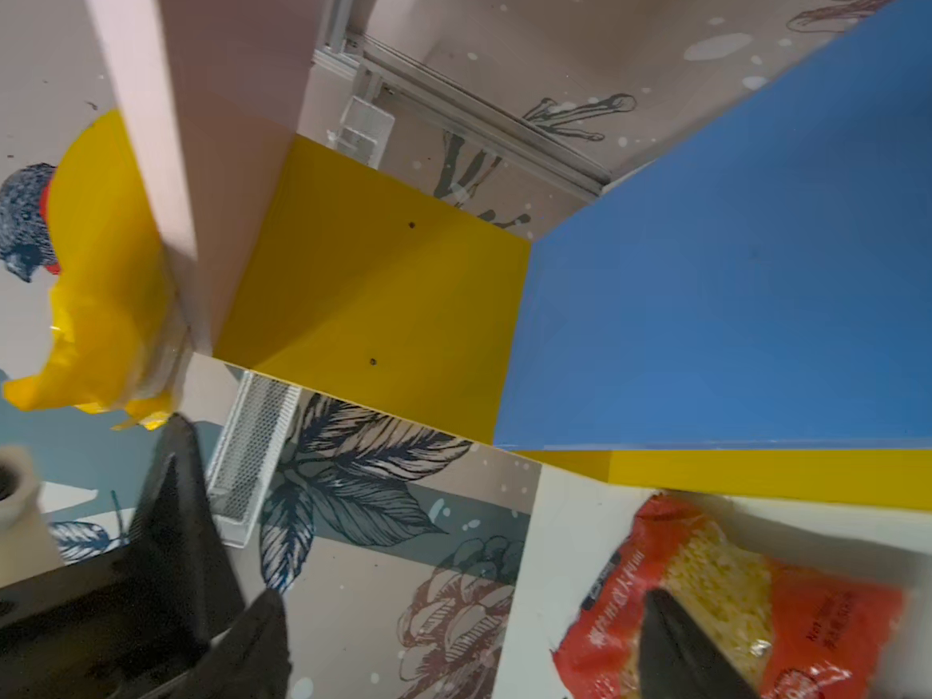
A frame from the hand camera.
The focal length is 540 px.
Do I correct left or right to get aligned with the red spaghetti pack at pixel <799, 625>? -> right
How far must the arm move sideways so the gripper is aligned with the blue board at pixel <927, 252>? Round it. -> right by 18 cm
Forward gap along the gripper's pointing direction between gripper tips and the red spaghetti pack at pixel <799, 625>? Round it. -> 13 cm
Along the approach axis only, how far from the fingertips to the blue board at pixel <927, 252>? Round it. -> 14 cm
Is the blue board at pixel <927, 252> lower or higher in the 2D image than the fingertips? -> higher
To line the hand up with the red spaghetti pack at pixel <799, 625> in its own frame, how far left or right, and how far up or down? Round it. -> right by 18 cm; down by 19 cm
